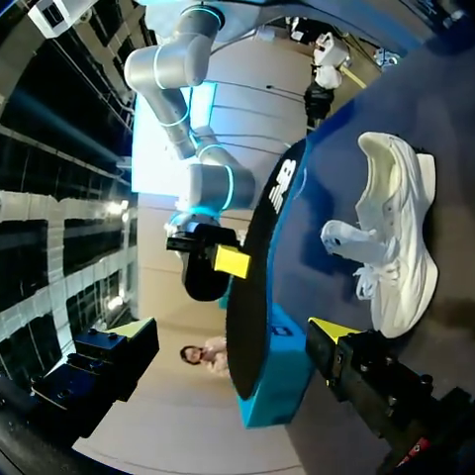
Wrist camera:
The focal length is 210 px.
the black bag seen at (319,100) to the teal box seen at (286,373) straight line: 245.9 cm
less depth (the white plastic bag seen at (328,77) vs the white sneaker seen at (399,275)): The white sneaker
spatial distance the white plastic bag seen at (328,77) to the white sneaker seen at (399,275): 237.1 cm
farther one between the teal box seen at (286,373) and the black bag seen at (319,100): The black bag
